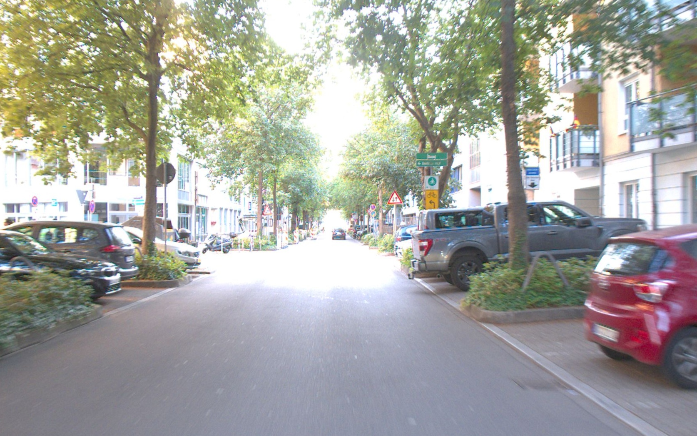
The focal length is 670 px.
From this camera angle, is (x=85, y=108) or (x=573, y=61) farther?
(x=85, y=108)

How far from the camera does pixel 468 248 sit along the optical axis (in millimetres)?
16346

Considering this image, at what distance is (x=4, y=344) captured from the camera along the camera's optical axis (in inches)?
328

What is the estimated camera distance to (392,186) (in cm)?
3547

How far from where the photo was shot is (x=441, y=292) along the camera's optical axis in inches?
628

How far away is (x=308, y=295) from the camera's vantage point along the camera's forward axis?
15.0 metres

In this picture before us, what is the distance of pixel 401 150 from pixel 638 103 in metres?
19.2

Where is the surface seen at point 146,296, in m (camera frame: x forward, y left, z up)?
(15.97, 4.79, -1.77)

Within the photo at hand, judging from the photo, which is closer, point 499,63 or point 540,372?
point 540,372

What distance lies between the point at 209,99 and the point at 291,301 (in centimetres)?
1076

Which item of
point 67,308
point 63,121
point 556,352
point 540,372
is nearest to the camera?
point 540,372

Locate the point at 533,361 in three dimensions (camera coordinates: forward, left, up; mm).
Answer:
(7999, -2207, -1631)

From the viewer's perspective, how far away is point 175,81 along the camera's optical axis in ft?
60.1

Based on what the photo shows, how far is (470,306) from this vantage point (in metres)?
12.1

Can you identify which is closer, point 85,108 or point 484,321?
point 484,321

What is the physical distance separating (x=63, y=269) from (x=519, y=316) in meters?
8.73

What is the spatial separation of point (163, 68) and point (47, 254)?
9.26m

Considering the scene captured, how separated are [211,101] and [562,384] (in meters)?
17.6

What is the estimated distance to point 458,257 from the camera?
54.0 ft

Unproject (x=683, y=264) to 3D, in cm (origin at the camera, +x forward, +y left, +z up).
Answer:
(653, -325, -43)

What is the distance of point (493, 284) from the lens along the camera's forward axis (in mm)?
11440

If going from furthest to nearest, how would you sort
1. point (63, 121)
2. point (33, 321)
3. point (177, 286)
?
point (63, 121), point (177, 286), point (33, 321)

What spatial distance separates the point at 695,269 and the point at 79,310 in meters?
9.18
